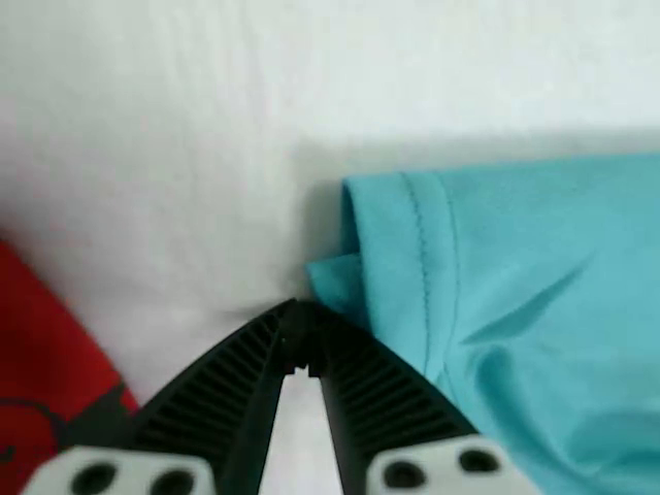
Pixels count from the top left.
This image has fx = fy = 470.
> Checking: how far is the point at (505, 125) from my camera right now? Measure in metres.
0.110
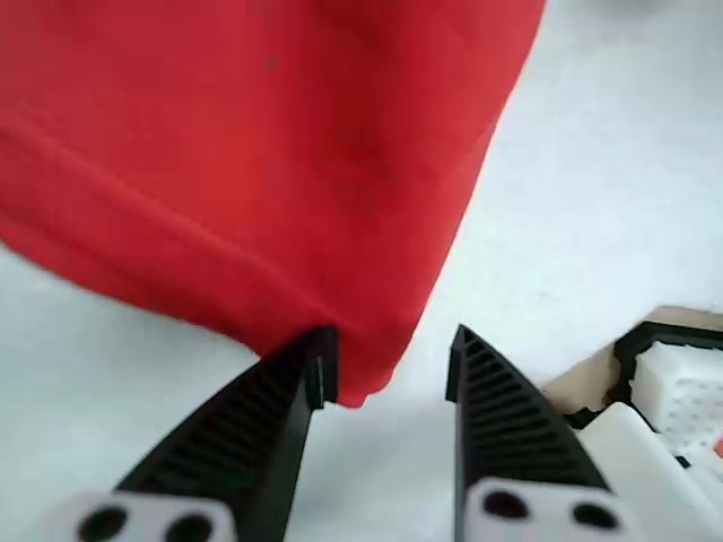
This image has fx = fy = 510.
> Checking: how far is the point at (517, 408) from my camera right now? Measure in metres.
0.098
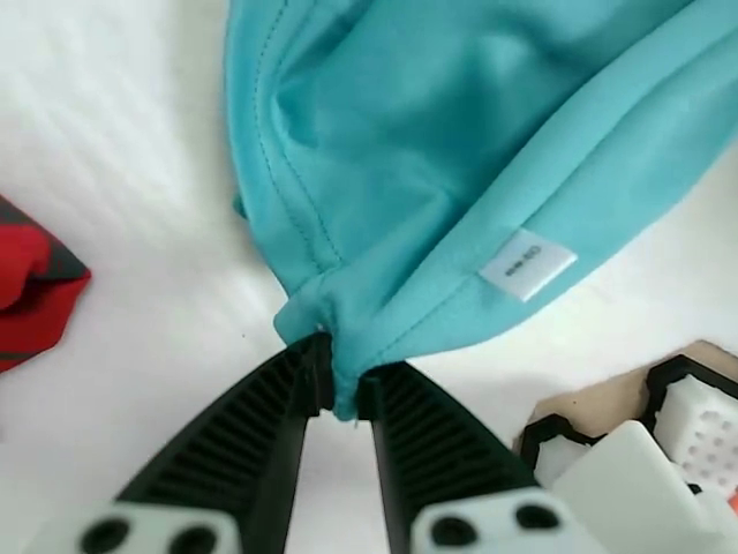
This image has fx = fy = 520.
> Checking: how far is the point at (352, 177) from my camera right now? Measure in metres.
0.148
